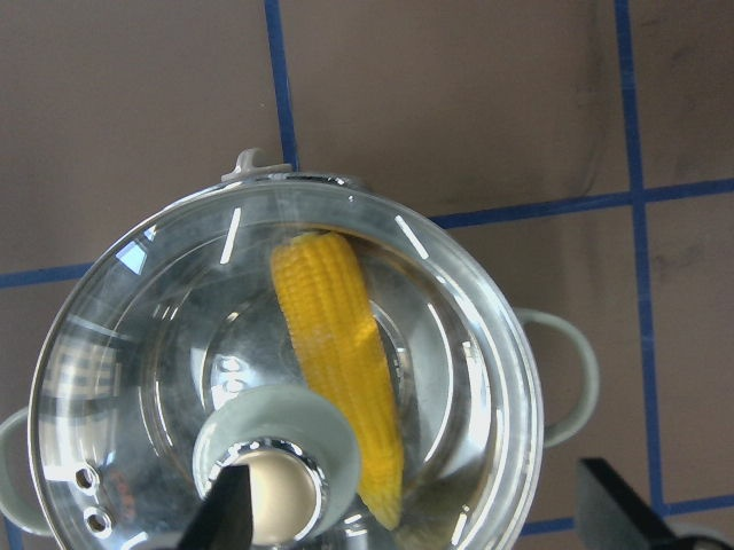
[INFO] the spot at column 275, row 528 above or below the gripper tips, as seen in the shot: below
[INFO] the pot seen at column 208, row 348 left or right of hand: left
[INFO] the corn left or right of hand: left
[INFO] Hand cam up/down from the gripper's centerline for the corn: up
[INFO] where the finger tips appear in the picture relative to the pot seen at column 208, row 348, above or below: below
